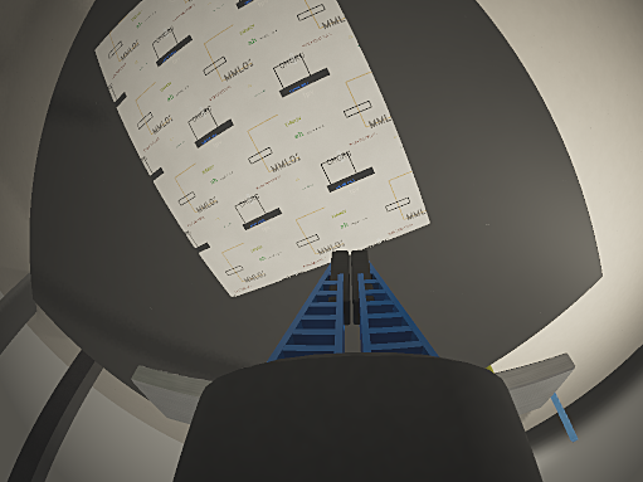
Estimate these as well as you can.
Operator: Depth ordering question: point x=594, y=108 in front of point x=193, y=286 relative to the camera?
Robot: No
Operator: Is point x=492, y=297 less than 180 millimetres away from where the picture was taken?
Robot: No
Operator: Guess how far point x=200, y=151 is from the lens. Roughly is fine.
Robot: 207 millimetres
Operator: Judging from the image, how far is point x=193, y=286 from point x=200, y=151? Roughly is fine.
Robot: 147 millimetres
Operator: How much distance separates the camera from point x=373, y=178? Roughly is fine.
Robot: 208 millimetres
